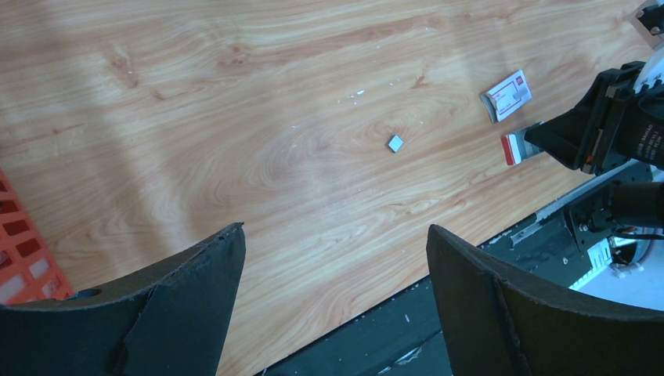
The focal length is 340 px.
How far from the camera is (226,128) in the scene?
0.976 ft

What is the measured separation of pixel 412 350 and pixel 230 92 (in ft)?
1.046

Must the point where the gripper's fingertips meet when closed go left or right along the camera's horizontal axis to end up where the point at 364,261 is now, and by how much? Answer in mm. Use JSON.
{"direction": "right", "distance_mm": 29}

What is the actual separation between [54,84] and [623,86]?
462mm

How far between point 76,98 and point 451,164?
35.9 cm

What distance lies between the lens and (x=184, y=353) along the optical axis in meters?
0.090

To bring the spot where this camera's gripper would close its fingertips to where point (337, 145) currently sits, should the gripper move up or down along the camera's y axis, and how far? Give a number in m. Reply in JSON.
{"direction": "up", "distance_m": 0.063}

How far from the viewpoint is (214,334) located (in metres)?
0.111

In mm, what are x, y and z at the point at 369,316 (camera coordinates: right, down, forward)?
(32, 129, 349)

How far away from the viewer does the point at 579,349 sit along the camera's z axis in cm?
5.6

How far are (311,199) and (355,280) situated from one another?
9.6 centimetres

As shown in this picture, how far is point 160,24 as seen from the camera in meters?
0.278

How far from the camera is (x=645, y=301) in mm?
517

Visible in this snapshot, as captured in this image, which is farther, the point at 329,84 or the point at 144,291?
the point at 329,84

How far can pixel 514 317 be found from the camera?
0.076m

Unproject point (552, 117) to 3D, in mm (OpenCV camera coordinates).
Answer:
(290, -100, 453)

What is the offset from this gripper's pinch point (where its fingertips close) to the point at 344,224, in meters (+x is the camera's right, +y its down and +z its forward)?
(0.007, 0.016, 0.190)

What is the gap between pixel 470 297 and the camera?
0.100 m

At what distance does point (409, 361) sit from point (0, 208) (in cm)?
36.6

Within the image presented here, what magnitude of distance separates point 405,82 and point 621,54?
0.399 m

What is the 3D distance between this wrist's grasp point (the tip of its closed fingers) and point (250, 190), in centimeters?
17.5

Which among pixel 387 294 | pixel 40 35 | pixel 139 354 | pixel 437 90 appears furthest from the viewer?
pixel 437 90

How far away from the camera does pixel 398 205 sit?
0.363m

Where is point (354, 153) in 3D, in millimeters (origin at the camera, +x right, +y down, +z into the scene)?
(16, -38, 344)

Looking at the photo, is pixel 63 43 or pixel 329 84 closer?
pixel 63 43

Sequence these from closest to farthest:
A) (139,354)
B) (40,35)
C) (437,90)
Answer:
(139,354)
(40,35)
(437,90)

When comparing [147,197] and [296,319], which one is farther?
[296,319]
